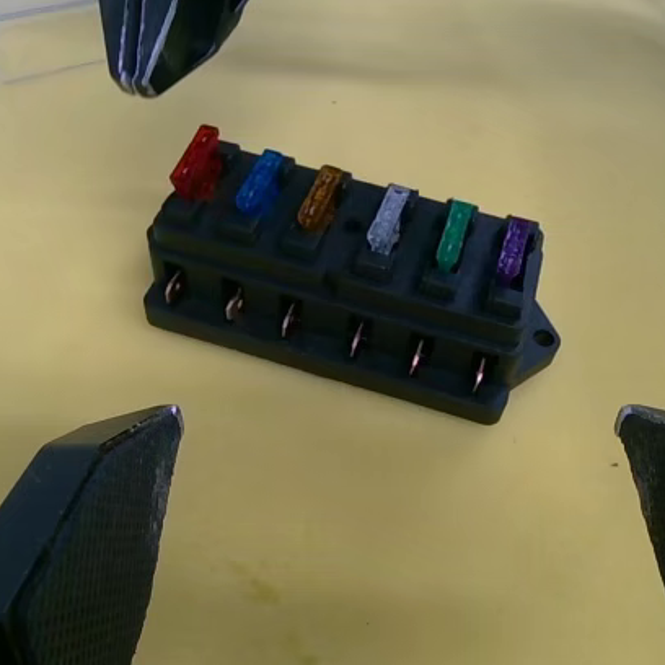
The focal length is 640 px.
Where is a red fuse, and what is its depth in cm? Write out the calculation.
Pixel: (198, 160)
Edges: (184, 153), (219, 174)
Size in pixels = √((219 − 184)² + (174 − 153)²) = 41 px
Real size ≈ 1.0 cm
Distance = focal length × real size ÷ size in pixels = 640 × 1.0 ÷ 41 = 15.6 cm
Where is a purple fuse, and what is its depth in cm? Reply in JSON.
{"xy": [515, 246], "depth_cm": 14.9}
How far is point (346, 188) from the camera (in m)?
0.162
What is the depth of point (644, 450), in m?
0.095
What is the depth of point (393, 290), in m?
0.148
